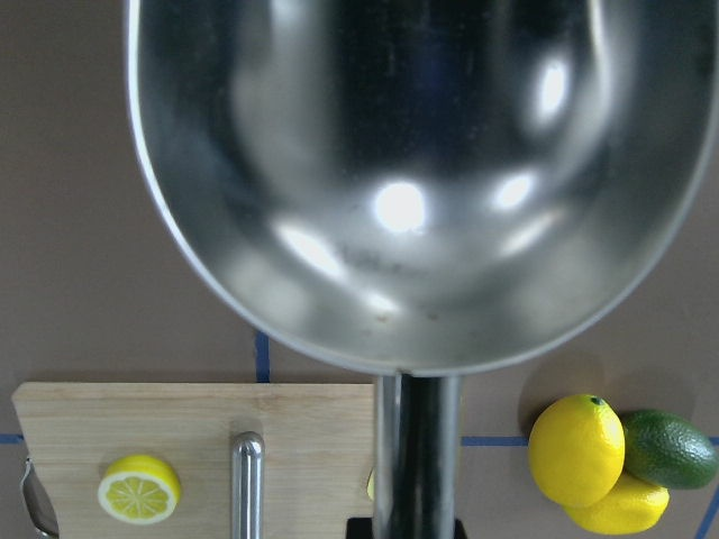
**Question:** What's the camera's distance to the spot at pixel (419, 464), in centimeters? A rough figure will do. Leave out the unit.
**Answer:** 9

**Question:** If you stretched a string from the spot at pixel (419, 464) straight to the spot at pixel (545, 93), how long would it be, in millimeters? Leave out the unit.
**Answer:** 87

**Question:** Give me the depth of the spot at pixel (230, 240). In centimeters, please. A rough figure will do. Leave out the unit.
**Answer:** 11

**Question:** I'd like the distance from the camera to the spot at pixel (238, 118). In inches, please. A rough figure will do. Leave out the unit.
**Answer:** 5

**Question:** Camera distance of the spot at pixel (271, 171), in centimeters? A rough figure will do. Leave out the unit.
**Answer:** 12

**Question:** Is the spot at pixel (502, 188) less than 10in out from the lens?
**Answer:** Yes.

